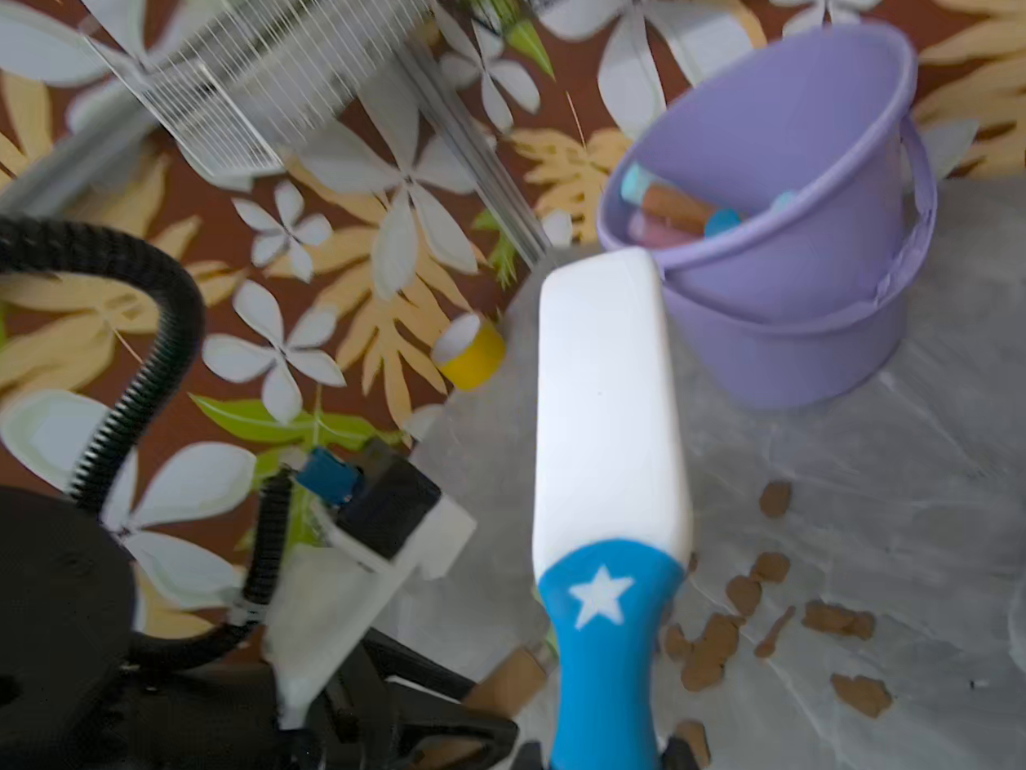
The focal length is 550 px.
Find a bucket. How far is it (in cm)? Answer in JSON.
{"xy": [780, 293], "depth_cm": 33.4}
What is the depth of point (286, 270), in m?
0.63
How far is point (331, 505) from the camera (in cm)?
19.3
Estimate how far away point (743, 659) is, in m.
0.36
